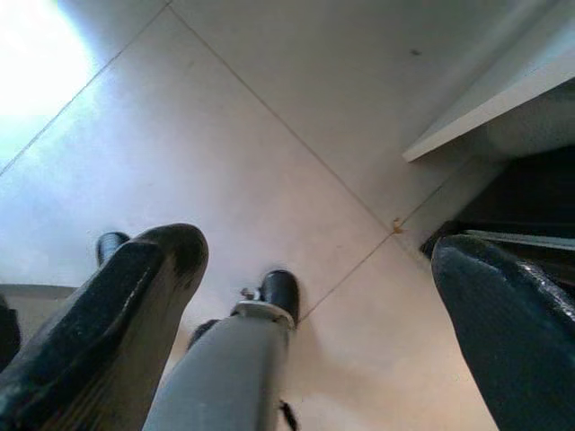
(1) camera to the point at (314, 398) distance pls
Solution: 64.7 cm
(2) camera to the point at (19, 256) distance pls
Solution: 64.3 cm
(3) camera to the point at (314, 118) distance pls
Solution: 62.5 cm
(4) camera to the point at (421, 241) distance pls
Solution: 63.4 cm
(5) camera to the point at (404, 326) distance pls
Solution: 63.6 cm
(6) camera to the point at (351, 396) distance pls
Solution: 64.3 cm
